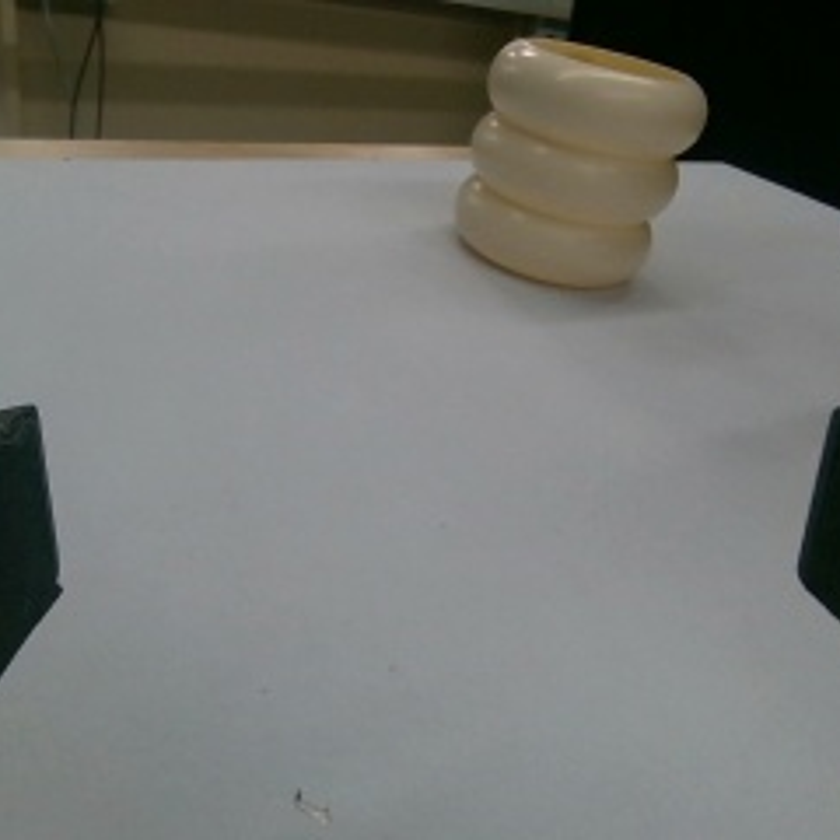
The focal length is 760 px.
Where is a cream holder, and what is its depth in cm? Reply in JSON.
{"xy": [586, 131], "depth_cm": 33.6}
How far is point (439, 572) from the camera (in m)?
0.201
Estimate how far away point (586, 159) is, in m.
0.346
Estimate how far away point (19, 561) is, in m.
0.081
